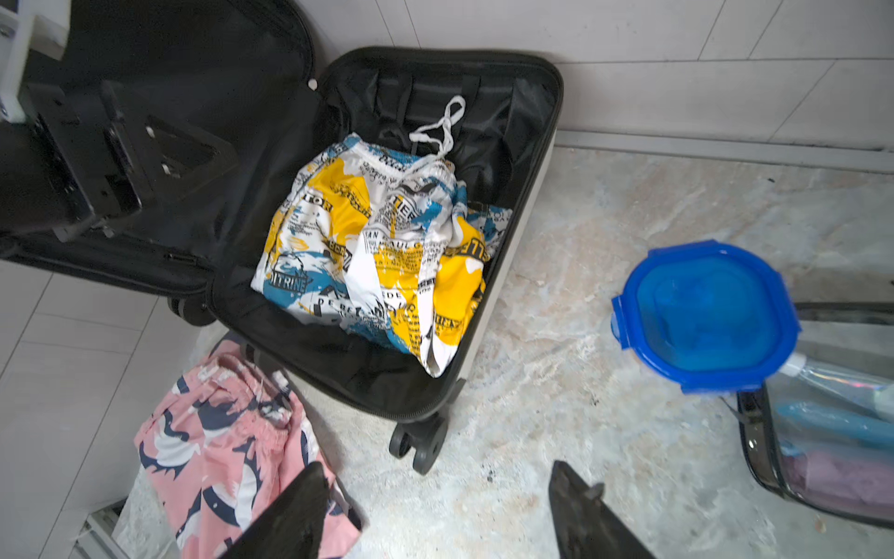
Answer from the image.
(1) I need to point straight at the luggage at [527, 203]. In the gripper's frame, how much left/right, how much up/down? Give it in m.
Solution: 0.098 meters to the right, then 0.030 meters up
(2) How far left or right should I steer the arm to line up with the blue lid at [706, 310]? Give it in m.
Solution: 0.177 meters to the right
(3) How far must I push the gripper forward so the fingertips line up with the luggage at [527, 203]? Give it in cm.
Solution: 24.7 centimeters
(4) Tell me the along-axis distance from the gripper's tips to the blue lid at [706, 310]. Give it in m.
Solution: 0.111 meters
